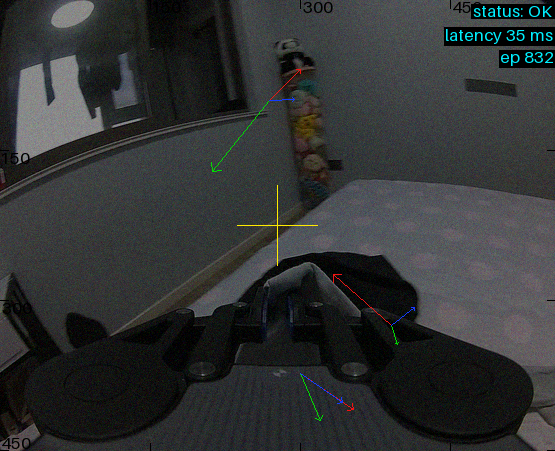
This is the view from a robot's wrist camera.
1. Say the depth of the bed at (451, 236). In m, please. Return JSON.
{"value_m": 0.61}
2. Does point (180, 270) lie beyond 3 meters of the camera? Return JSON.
{"value": false}
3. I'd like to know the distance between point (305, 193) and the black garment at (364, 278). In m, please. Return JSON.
{"value_m": 1.77}
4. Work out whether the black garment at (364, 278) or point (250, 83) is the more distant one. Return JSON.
{"value": "point (250, 83)"}
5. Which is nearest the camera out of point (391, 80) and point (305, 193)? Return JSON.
{"value": "point (391, 80)"}
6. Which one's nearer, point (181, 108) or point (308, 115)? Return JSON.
{"value": "point (308, 115)"}
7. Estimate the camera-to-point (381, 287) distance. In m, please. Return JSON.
{"value_m": 0.48}
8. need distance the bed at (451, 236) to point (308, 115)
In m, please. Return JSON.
{"value_m": 1.58}
